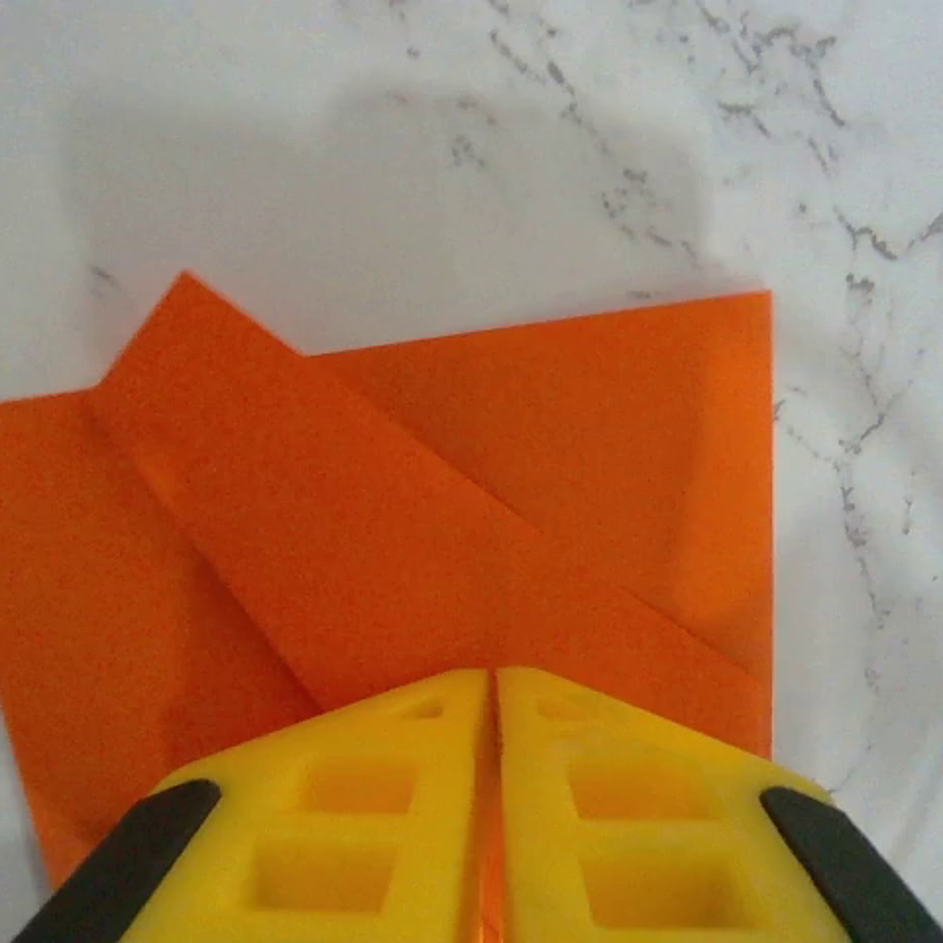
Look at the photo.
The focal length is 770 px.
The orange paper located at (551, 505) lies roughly 3 cm from the fingertips.
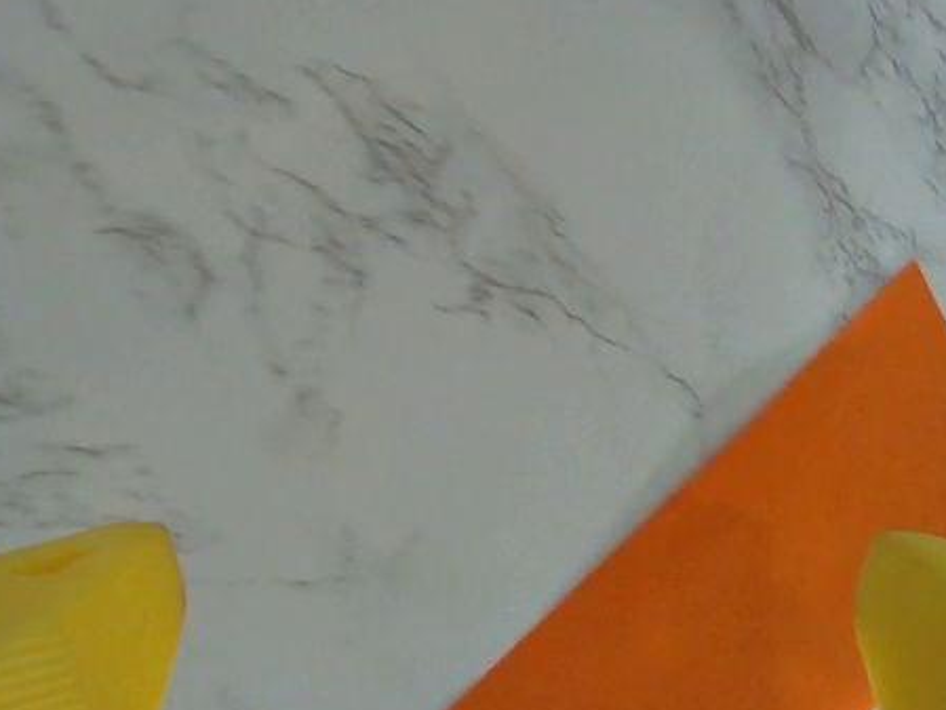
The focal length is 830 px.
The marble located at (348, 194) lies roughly 11 cm from the fingertips.
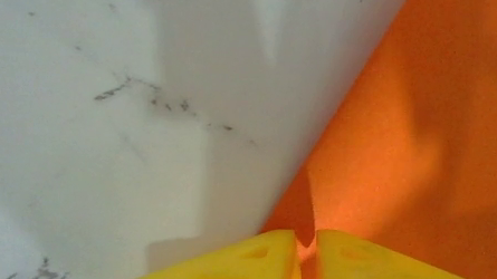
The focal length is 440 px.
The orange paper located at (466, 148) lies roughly 5 cm from the fingertips.
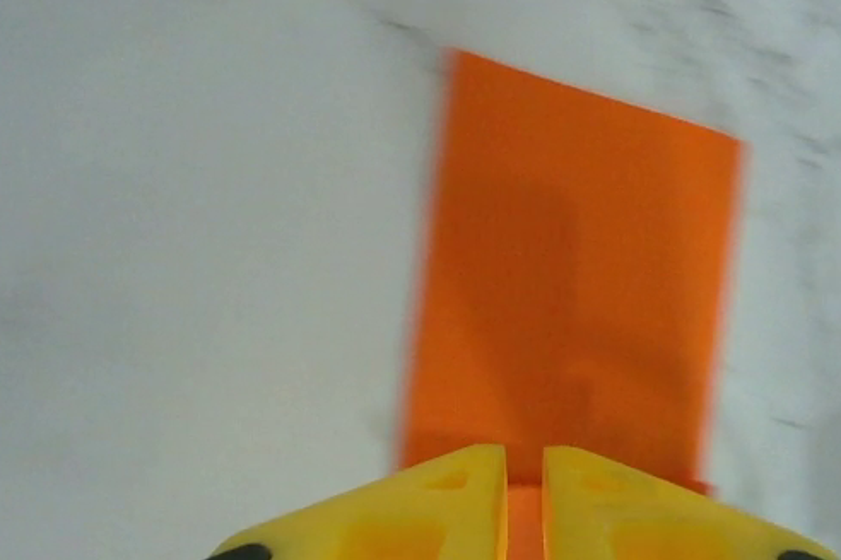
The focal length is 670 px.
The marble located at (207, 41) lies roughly 9 cm from the fingertips.
